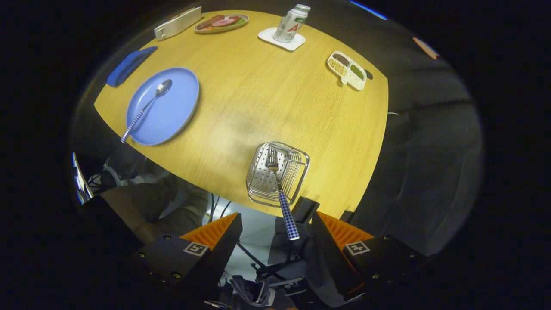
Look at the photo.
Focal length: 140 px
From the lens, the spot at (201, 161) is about 262 mm away.
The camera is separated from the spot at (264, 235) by 953 mm.
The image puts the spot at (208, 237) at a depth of 85 mm.
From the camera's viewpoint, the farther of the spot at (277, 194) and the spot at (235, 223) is the spot at (277, 194).
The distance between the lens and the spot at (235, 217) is 131 mm.
